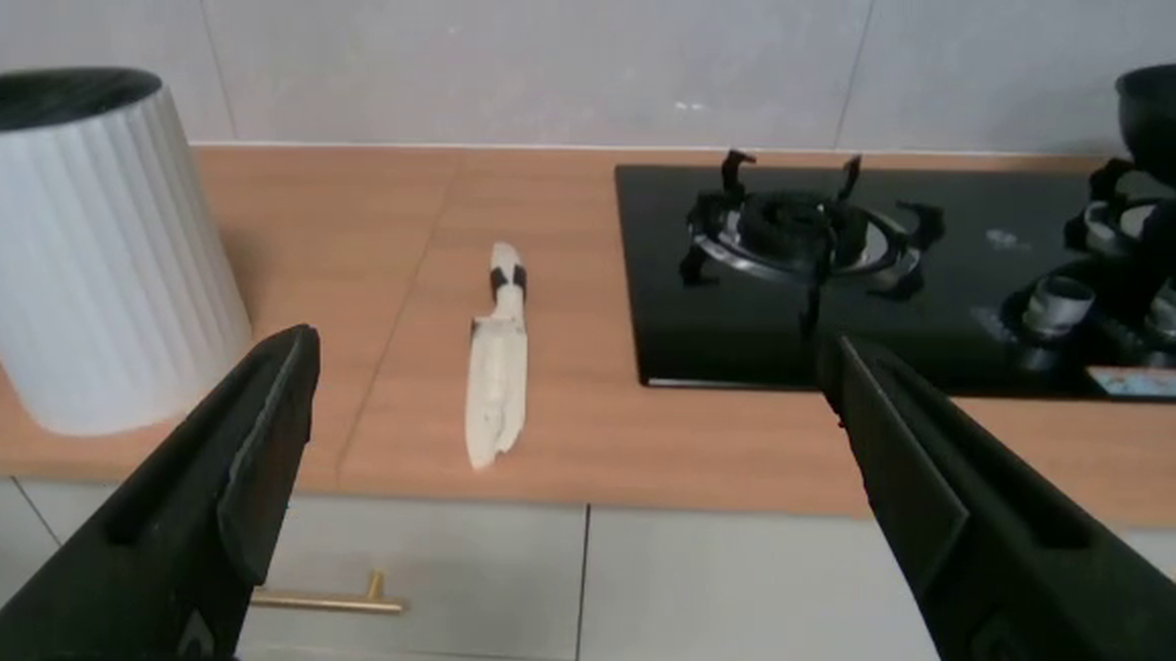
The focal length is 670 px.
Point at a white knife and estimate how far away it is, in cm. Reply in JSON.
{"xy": [495, 376], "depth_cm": 45.2}
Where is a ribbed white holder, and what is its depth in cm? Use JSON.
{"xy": [71, 244], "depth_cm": 36.2}
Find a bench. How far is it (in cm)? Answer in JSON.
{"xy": [347, 416], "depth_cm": 44.0}
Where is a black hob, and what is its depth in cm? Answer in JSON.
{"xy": [852, 284], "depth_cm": 56.8}
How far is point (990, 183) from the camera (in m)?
0.739
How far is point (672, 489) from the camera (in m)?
0.398
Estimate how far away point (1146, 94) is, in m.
0.600
